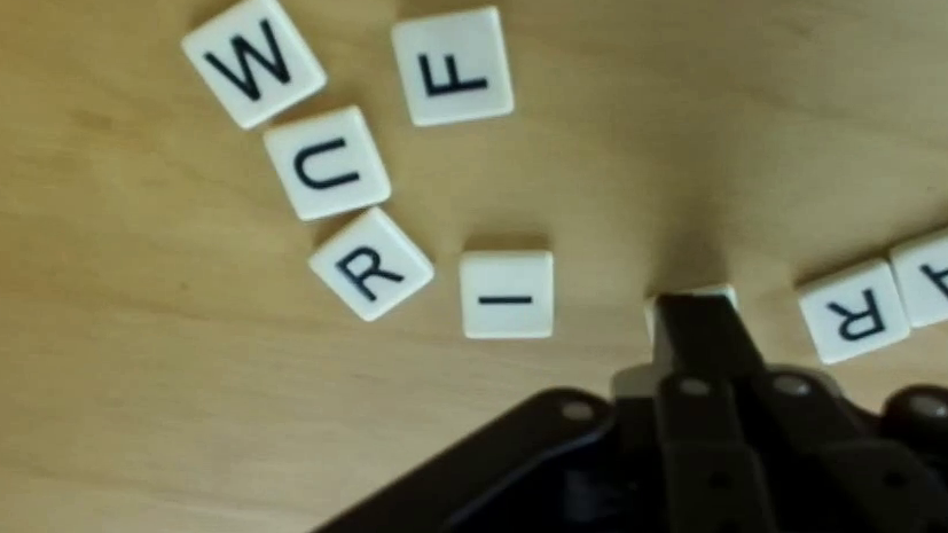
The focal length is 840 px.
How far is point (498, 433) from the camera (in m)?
0.114
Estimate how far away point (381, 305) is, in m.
0.171
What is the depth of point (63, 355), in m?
0.183
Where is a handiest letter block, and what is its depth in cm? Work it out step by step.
Pixel: (320, 148)
Edge pixels: (282, 183), (375, 146)
Apparent span = √((375 - 282)² + (183 - 146)²) = 100 px
Physical span ≈ 1.9 cm
Depth = focal length · physical span / apparent span = 840 · 1.9 / 100 = 16.0 cm
